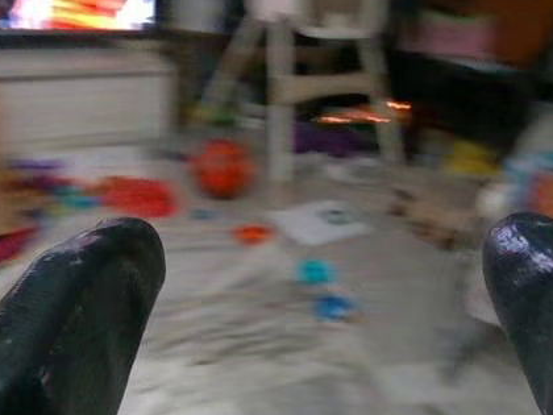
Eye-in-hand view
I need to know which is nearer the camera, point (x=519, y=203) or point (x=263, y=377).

Point (x=263, y=377).

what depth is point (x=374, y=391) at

106.1 centimetres.

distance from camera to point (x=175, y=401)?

99.5 centimetres.

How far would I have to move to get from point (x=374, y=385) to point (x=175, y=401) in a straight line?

39.1 centimetres.

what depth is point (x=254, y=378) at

105.6 centimetres.

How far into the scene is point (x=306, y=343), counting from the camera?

115.3 centimetres.

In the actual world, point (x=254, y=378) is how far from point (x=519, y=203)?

73.5 centimetres.

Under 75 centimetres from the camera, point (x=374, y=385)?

No.

